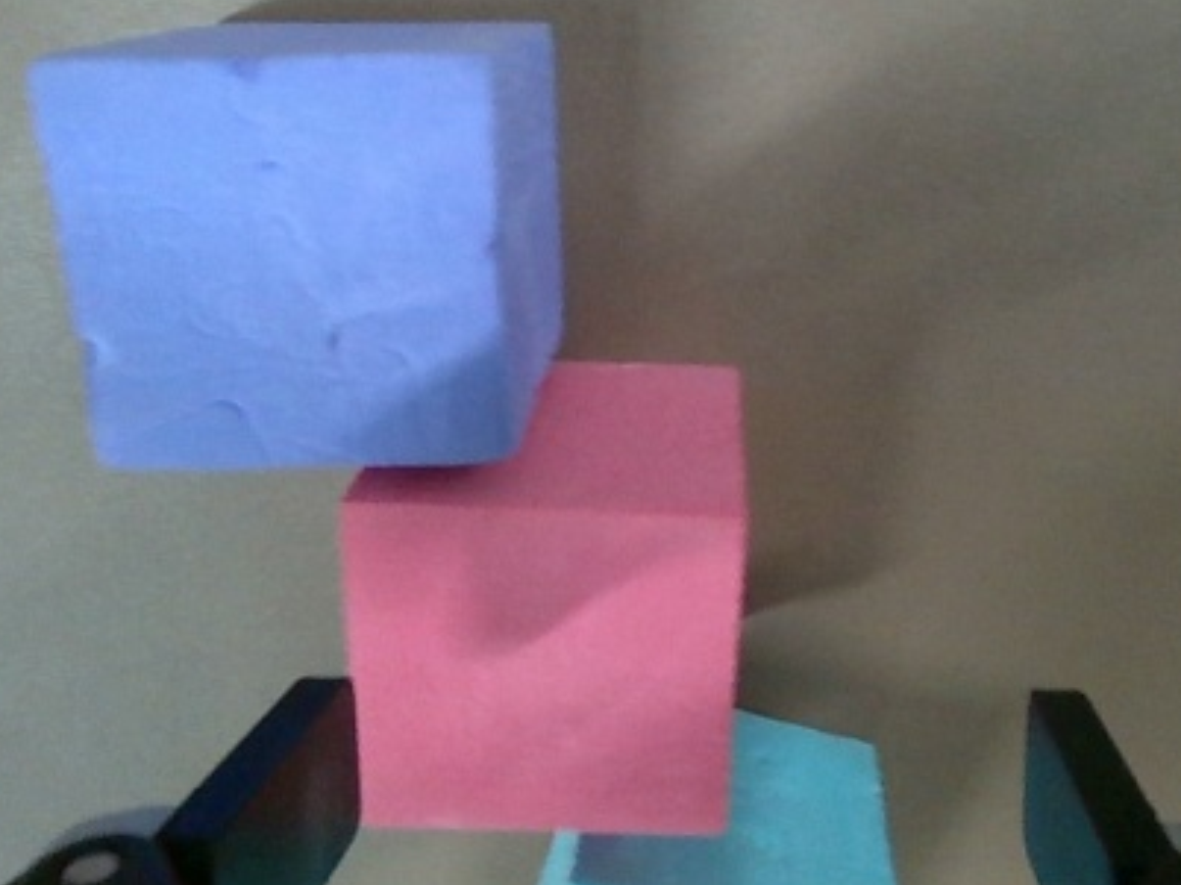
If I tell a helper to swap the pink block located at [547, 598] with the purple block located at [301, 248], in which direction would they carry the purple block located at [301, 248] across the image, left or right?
right
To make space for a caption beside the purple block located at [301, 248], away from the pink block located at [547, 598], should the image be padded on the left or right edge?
left
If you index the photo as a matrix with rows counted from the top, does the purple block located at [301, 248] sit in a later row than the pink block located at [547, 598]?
no
